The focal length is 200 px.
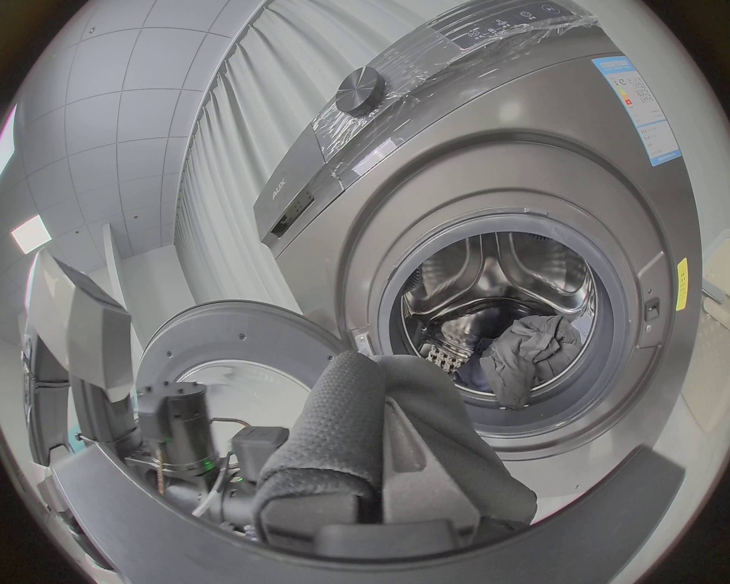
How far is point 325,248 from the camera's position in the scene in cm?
26.9

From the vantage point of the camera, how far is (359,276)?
0.875 feet

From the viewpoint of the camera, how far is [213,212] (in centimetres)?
144.5

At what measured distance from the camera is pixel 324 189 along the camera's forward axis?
0.754ft

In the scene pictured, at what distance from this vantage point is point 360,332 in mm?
308

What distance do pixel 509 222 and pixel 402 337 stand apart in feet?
0.751

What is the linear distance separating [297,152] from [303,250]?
0.481ft

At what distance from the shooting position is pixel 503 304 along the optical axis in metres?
0.429

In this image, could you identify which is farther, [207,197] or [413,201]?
[207,197]

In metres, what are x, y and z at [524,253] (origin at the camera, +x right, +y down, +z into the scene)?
(0.350, -0.085, 0.358)

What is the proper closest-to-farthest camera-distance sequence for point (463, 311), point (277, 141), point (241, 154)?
1. point (463, 311)
2. point (277, 141)
3. point (241, 154)

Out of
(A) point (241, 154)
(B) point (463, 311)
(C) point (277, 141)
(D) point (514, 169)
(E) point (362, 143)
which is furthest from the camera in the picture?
(A) point (241, 154)

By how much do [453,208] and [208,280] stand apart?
2.686 m

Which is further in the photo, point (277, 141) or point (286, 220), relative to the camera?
point (277, 141)

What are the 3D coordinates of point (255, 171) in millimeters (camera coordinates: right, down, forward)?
(-686, -750, 1020)

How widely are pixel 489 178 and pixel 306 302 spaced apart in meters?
0.316

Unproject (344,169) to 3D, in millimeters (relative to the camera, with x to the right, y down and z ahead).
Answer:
(-24, -140, 205)

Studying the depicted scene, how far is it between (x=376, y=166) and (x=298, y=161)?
12.6 centimetres

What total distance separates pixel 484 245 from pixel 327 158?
1.212 feet

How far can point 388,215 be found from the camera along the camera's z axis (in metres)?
0.212

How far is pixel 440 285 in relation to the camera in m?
0.502

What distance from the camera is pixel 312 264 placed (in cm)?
29.6

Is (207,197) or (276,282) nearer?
(276,282)
